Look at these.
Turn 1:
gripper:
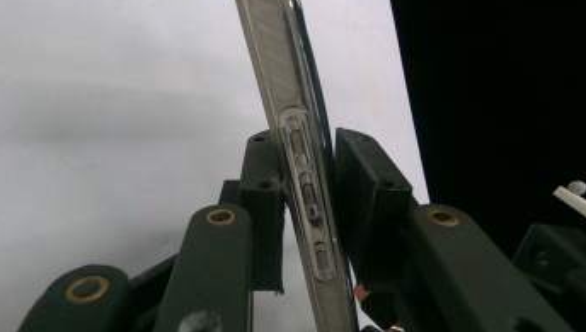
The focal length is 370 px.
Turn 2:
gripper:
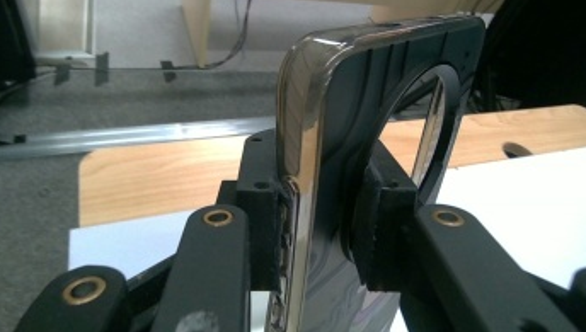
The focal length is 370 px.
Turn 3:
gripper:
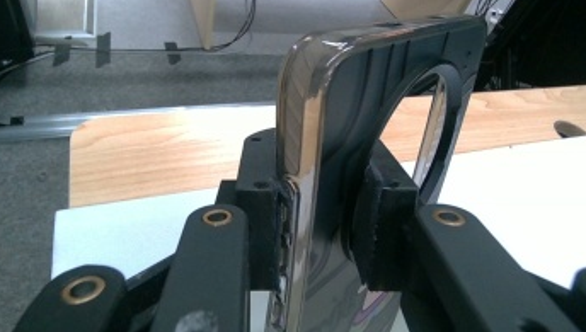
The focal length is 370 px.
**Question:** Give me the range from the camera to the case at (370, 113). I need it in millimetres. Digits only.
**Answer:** 80

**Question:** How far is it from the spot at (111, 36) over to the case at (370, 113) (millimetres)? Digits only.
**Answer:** 1628

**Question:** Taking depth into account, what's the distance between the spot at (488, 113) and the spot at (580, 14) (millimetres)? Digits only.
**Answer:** 1157

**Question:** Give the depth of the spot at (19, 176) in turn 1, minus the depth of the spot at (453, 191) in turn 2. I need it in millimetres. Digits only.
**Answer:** -288

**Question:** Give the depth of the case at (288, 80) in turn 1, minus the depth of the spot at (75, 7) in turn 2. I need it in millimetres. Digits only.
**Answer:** -1590

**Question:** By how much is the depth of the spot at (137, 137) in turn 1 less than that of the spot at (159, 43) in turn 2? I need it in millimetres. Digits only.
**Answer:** 1459

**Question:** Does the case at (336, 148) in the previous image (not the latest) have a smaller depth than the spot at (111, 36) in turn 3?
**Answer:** Yes.

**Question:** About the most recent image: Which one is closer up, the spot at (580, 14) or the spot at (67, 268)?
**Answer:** spot at (67, 268)

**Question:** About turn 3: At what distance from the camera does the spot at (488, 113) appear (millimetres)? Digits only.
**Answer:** 455

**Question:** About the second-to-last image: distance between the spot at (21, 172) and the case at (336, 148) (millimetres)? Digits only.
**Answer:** 1273

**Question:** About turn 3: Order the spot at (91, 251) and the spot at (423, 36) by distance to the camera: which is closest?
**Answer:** spot at (423, 36)

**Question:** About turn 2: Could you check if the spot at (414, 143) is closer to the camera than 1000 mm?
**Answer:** Yes.

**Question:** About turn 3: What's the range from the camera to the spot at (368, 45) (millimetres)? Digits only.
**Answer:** 72

